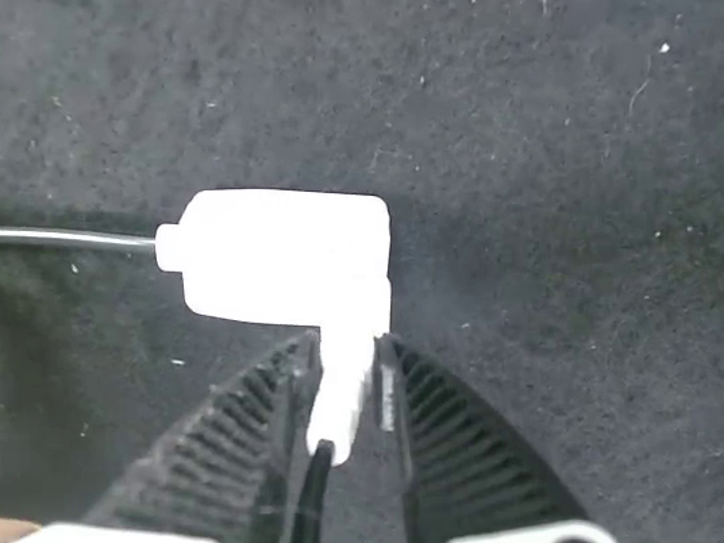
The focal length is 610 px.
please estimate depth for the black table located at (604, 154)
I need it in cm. about 14.5 cm
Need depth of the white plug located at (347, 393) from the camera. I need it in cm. about 12.7 cm
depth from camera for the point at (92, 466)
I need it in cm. about 20.5 cm
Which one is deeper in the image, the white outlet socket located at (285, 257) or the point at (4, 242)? the point at (4, 242)
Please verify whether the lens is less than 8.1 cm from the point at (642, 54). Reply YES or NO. NO
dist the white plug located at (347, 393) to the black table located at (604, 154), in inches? about 3.3 in
